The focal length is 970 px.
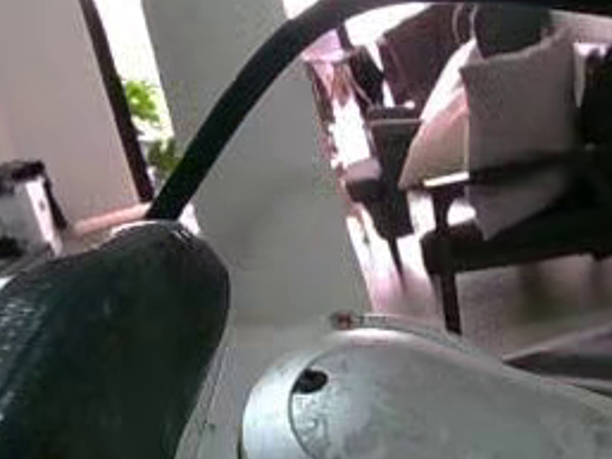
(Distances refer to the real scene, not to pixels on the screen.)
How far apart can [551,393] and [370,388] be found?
0.082 ft

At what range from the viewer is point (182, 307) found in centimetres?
9.4

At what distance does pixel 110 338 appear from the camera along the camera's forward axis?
77mm

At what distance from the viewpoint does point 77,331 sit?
0.244 ft

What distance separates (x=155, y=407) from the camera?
87 millimetres

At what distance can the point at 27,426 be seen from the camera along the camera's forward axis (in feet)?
0.224

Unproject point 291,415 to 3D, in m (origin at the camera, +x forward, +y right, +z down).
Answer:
(0.115, -0.001, 0.021)

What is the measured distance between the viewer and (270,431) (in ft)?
0.376

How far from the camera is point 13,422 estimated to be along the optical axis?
0.068m

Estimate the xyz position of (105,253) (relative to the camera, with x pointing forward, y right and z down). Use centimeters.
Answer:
(8.7, -1.7, 0.2)

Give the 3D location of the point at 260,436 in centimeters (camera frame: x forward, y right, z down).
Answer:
(11.4, -0.5, 2.4)

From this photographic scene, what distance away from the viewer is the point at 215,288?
102 millimetres

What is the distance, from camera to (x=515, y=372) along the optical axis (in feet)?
0.415
